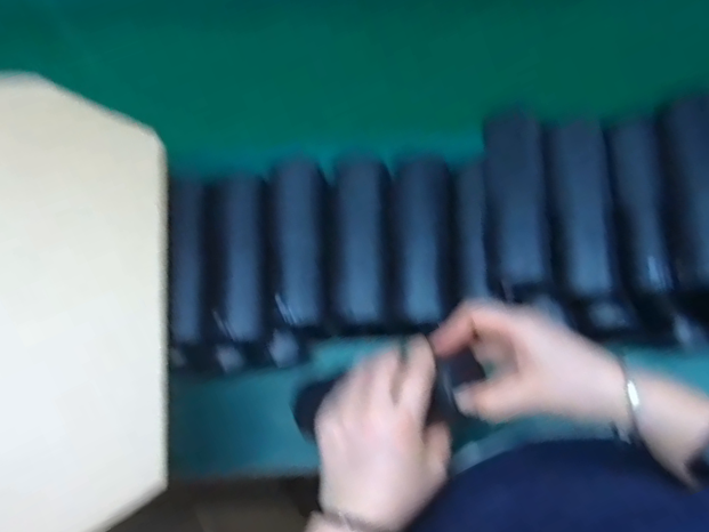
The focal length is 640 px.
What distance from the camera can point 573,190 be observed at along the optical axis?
0.54 meters

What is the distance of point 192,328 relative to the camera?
0.58 meters

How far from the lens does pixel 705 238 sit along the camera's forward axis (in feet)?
1.59

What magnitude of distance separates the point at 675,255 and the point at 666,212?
3.7 cm

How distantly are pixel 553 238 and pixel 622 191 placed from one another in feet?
0.25

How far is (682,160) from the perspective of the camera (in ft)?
1.67

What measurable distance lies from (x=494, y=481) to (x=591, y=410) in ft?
0.30

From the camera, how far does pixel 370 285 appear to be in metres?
0.57

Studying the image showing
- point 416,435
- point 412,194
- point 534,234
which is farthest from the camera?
point 412,194

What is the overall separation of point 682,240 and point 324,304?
0.989 ft

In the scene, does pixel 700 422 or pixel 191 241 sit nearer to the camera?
pixel 700 422

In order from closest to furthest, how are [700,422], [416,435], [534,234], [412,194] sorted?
[700,422]
[416,435]
[534,234]
[412,194]

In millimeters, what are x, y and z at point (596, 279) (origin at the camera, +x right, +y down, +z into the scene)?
(199, 11, 520)

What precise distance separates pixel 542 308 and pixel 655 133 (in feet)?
0.57

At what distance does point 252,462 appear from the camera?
24.88 inches

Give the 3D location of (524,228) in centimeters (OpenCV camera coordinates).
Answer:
(14.4, -3.1, 53.7)

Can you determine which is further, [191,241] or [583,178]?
[191,241]

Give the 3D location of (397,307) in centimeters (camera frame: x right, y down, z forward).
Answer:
(3.9, 3.7, 57.4)

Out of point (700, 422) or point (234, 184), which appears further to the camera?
point (234, 184)

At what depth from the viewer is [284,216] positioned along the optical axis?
0.61m

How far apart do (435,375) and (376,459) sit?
0.07 meters

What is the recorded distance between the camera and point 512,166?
545 mm

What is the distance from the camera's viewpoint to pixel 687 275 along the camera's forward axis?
48.8 cm
